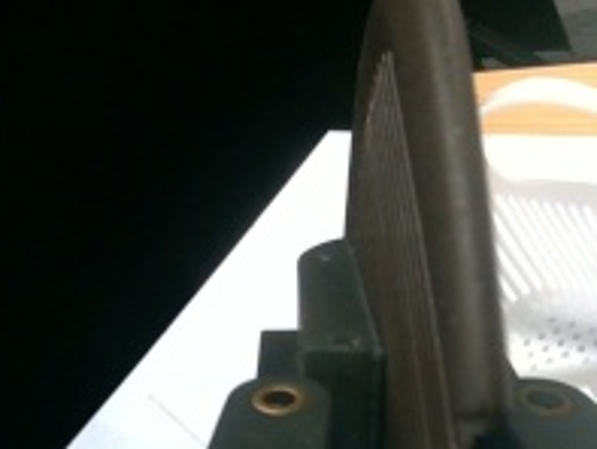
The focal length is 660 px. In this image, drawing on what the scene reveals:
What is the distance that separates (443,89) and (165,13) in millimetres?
1258

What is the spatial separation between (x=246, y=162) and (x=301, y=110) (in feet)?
0.59

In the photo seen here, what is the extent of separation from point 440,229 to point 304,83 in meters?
1.42

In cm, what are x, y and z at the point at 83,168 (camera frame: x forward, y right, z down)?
(117.9, -38.0, -9.8)

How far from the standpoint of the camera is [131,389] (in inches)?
21.64

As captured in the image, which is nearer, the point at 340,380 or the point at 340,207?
the point at 340,380

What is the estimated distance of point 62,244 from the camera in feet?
3.84

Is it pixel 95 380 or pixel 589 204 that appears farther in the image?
pixel 95 380

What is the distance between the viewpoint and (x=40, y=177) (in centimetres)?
113.5

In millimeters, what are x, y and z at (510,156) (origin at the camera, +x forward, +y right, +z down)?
(463, 149, -48)

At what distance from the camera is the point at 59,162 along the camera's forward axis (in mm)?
1151

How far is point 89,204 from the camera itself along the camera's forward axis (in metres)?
1.19

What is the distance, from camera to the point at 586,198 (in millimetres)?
266

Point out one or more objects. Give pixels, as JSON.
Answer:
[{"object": "comb", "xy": [419, 204]}]

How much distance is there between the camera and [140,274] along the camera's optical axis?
1264 millimetres

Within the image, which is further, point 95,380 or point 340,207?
point 95,380

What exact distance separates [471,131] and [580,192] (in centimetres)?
22.2

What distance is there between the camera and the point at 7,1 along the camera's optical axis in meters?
1.08
